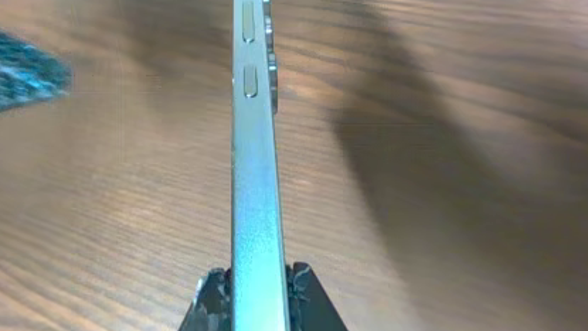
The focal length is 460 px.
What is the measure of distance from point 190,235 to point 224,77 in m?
0.113

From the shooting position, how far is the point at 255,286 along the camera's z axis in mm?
78

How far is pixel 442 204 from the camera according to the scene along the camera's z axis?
26.8 cm

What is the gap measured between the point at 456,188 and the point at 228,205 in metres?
0.133

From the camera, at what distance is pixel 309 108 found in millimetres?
300

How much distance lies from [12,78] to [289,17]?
0.210m

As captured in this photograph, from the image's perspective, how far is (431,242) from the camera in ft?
0.857

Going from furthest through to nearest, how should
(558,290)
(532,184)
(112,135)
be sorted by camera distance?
(112,135), (532,184), (558,290)

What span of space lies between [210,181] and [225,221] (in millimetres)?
29

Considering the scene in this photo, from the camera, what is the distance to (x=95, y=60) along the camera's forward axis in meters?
0.340

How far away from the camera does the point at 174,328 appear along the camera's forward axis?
26.3 centimetres

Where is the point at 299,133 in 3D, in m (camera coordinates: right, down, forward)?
(0.003, -0.021, 0.295)

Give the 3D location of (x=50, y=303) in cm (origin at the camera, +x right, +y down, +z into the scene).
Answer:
(-15.3, 8.7, 27.8)

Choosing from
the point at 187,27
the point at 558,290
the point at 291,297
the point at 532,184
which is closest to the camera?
the point at 291,297

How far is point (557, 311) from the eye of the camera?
242 millimetres

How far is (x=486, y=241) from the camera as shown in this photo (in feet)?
0.847

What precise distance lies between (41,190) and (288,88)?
0.186 meters

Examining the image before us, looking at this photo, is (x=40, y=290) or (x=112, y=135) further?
(x=112, y=135)

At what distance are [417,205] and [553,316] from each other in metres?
0.082

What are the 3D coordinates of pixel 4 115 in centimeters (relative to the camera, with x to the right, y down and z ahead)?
(-22.5, -3.9, 33.4)

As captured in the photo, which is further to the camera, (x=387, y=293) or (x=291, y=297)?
(x=387, y=293)

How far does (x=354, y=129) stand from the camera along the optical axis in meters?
0.291
